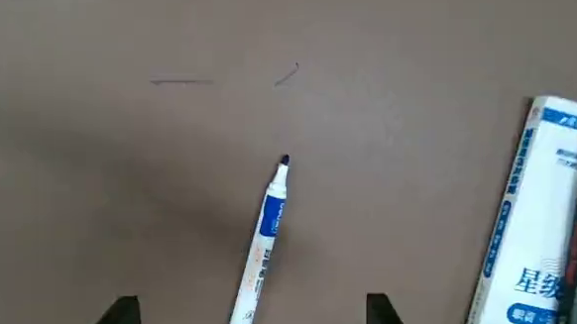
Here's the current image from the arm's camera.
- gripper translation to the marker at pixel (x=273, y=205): Right 0 centimetres, up 1 centimetre, forward 11 centimetres
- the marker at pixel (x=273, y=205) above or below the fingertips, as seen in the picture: Above
